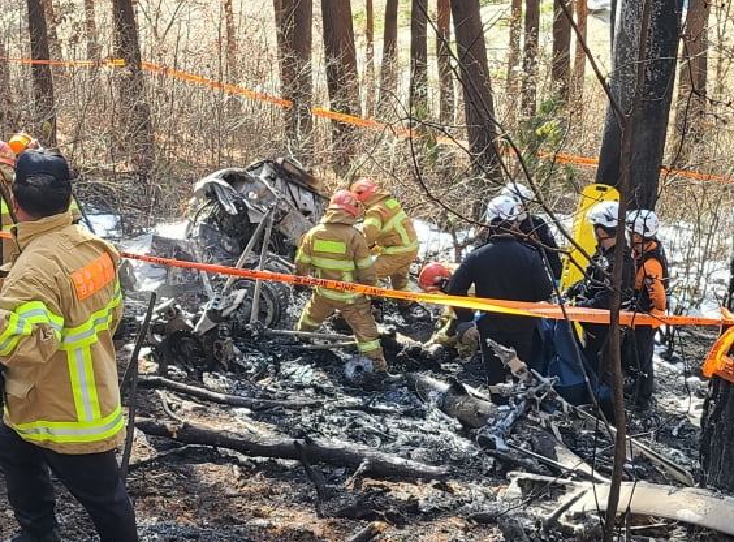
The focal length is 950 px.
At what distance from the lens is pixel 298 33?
14.6 metres

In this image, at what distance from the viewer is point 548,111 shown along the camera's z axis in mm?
9509

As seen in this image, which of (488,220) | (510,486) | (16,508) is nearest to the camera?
(16,508)

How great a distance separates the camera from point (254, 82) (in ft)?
43.8

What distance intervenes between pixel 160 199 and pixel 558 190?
486 cm

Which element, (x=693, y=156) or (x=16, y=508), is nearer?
(x=16, y=508)

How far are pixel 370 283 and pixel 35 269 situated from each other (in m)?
4.72

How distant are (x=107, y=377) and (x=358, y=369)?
3866 millimetres

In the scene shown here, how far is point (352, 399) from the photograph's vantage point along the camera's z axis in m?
6.73

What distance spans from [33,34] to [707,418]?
11.8 m

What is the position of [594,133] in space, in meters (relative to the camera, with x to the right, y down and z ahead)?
(3.73, -2.25, 15.60)

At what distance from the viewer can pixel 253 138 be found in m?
12.7

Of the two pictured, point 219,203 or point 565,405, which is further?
point 219,203

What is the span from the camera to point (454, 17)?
11368 mm

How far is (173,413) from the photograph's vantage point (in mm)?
6032

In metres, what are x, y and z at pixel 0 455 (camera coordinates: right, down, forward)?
(-1.44, 0.72, 3.75)

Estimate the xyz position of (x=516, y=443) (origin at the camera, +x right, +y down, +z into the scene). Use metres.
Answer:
(0.88, 1.02, 5.61)

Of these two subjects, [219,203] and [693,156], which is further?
[693,156]

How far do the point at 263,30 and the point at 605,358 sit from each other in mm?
8582

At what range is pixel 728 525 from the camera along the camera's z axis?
3898 millimetres

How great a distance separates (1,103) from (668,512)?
9602 millimetres

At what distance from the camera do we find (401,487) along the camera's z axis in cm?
512

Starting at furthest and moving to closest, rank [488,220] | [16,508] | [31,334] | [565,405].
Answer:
[488,220], [565,405], [16,508], [31,334]
